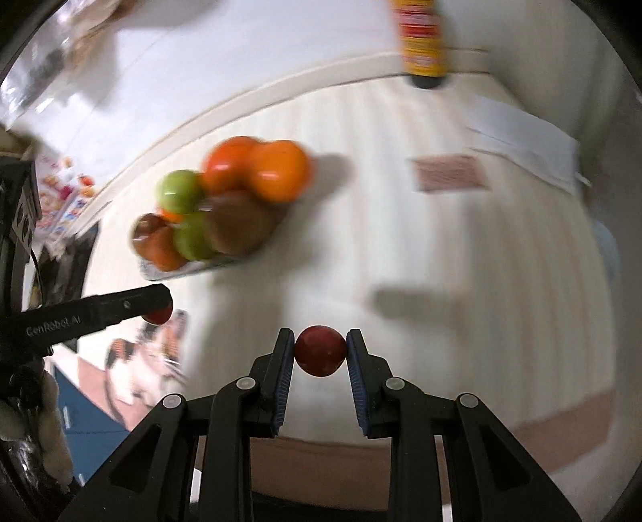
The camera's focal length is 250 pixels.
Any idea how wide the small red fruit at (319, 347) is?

2.5 centimetres.

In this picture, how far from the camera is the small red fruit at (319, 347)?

11.1 centimetres.

